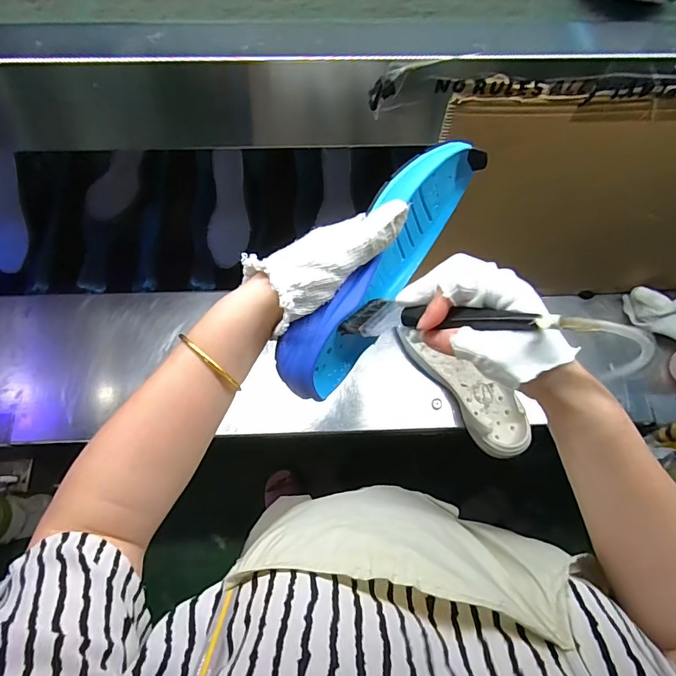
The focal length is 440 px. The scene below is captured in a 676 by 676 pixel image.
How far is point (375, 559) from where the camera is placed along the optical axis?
25.3cm

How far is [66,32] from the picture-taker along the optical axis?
35.0cm

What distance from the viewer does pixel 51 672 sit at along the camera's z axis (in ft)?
0.64

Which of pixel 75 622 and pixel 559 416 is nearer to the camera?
pixel 75 622

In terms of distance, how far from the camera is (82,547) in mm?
263

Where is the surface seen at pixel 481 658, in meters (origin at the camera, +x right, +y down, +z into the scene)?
(0.072, 0.160, 0.222)

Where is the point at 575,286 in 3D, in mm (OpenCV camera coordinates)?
(399, -86, 744)

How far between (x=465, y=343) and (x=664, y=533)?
17.8 cm

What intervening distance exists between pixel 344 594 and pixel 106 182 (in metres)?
0.78

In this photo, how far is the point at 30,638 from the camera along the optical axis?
0.671ft

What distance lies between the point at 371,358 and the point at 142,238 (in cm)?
55.7

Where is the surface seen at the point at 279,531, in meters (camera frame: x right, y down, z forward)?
(-0.038, 0.126, 0.289)

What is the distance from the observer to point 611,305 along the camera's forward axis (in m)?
0.75

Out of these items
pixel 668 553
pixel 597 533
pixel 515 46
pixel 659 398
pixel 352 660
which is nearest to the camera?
pixel 352 660

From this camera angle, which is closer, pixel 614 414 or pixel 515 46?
pixel 614 414

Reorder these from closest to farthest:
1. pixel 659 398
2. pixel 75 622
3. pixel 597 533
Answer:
pixel 75 622, pixel 597 533, pixel 659 398

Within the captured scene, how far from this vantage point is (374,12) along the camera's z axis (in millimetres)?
370

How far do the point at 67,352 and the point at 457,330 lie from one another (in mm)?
658

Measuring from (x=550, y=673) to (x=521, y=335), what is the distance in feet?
0.59

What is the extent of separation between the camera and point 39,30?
0.35 m

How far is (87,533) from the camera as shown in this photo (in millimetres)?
276

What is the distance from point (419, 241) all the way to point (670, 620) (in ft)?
1.07

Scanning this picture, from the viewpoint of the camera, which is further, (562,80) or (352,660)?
(562,80)
